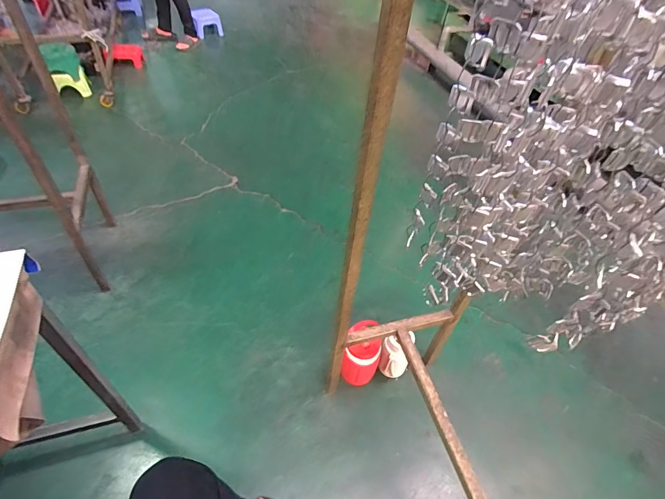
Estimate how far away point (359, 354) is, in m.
1.218
